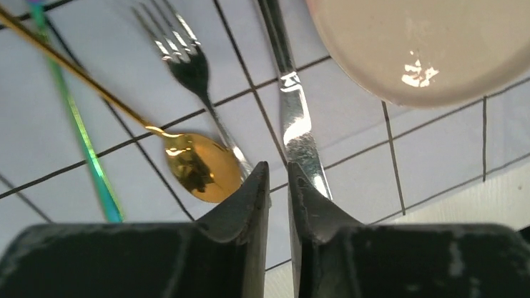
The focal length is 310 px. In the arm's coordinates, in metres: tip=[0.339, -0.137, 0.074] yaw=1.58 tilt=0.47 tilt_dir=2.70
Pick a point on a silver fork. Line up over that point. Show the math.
Silver fork: pixel (184, 56)
Where the gripper would land: (258, 116)
Gap right in the image ≈ -0.042 m
Gap up in the image ≈ 0.042 m
Image right, in the arm's axes = (cos(yaw), sin(yaw)) = (cos(1.58), sin(1.58)) = (-0.009, 1.000)
Image up, in the arm's axes = (-sin(yaw), cos(yaw)) = (-1.000, -0.009)
Move = gap right · image right + gap up · image up = -0.042 · (-0.009, 1.000) + 0.042 · (-1.000, -0.009) = (-0.042, -0.042) m
Target = tip + move = (0.339, -0.137) + (-0.042, -0.042) = (0.297, -0.179) m
Distance to move = √((-0.042)² + (-0.042)²) = 0.059 m
Lined up before moving (within 0.02 m)? 0.059 ≥ 0.02, so no
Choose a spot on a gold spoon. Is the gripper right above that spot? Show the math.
Gold spoon: pixel (202, 164)
Where the gripper would land: (258, 116)
Gap right in the image ≈ -0.039 m
Gap up in the image ≈ -0.024 m
Image right, in the arm's axes = (cos(yaw), sin(yaw)) = (cos(1.58), sin(1.58)) = (-0.009, 1.000)
Image up, in the arm's axes = (-sin(yaw), cos(yaw)) = (-1.000, -0.009)
Move = gap right · image right + gap up · image up = -0.039 · (-0.009, 1.000) + (-0.024) · (-1.000, -0.009) = (0.024, -0.039) m
Target = tip + move = (0.339, -0.137) + (0.024, -0.039) = (0.363, -0.176) m
Distance to move = √(0.024² + (-0.039)²) = 0.046 m
Lined up (within 0.02 m)? 0.046 ≥ 0.02, so no
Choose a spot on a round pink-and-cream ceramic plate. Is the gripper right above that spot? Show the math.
Round pink-and-cream ceramic plate: pixel (436, 26)
Where the gripper would land: (258, 116)
Gap right in the image ≈ 0.115 m
Gap up in the image ≈ 0.055 m
Image right, in the arm's axes = (cos(yaw), sin(yaw)) = (cos(1.58), sin(1.58)) = (-0.009, 1.000)
Image up, in the arm's axes = (-sin(yaw), cos(yaw)) = (-1.000, -0.009)
Move = gap right · image right + gap up · image up = 0.115 · (-0.009, 1.000) + 0.055 · (-1.000, -0.009) = (-0.056, 0.115) m
Target = tip + move = (0.339, -0.137) + (-0.056, 0.115) = (0.283, -0.022) m
Distance to move = √((-0.056)² + 0.115²) = 0.128 m
Lined up (within 0.02 m)? 0.128 ≥ 0.02, so no
